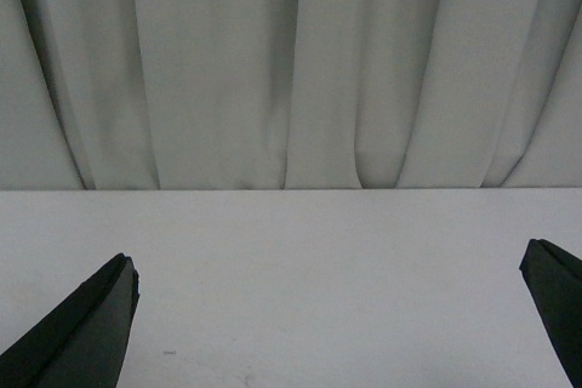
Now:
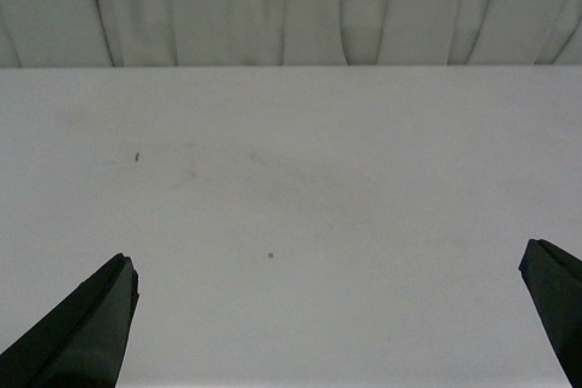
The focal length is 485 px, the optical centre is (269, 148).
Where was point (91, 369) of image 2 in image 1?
on the gripper
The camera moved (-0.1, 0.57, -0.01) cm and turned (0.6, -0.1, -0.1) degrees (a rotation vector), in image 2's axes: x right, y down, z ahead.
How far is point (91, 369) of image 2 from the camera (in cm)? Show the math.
In image 1: it moves with the camera, so can't triangulate
Depth ≈ 8.0 cm
